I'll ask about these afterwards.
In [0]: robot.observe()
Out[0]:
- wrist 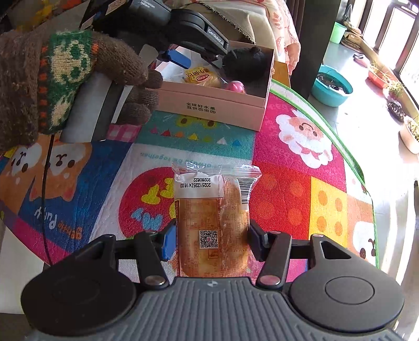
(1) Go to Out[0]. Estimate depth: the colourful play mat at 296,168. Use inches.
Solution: 10.9 in
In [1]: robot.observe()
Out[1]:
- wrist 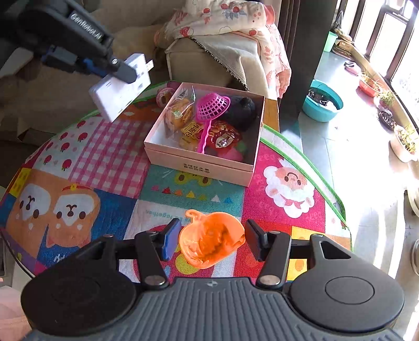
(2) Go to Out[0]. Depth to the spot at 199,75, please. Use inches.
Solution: 13.0 in
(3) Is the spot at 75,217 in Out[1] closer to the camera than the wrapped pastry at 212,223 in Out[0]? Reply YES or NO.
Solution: NO
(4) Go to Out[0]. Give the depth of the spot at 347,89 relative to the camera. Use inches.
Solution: 42.8 in
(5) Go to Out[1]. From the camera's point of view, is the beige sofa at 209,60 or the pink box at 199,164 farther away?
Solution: the beige sofa
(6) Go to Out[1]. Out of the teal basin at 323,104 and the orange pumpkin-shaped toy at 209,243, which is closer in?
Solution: the orange pumpkin-shaped toy
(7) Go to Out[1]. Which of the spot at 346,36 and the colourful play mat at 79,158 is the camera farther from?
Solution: the spot at 346,36
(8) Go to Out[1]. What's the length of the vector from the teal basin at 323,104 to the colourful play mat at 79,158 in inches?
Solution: 58.8 in
